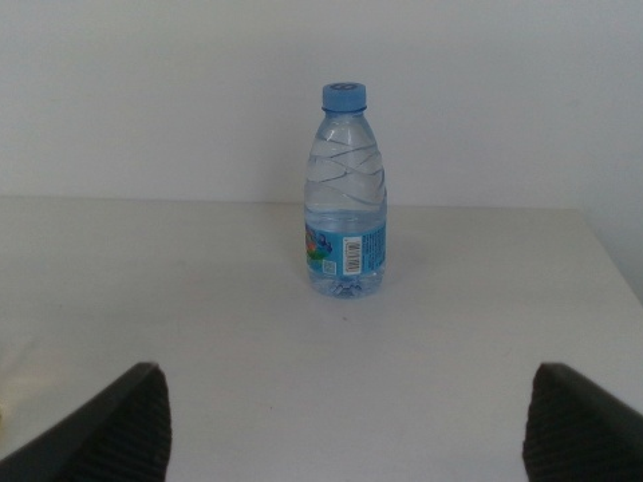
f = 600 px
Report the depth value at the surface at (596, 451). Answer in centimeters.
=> 9 cm
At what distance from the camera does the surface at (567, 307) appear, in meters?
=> 0.49 m
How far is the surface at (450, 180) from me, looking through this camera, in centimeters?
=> 64 cm
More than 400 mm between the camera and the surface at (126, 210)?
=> yes
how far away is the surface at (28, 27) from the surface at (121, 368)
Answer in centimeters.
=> 38 cm
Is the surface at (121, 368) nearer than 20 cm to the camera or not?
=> no
